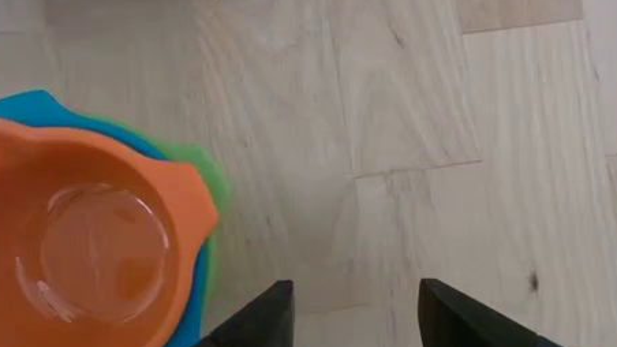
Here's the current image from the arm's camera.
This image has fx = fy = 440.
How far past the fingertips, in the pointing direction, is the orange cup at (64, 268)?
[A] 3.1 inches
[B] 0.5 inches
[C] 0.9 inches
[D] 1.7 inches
[C]
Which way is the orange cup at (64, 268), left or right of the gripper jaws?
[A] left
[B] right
[A]
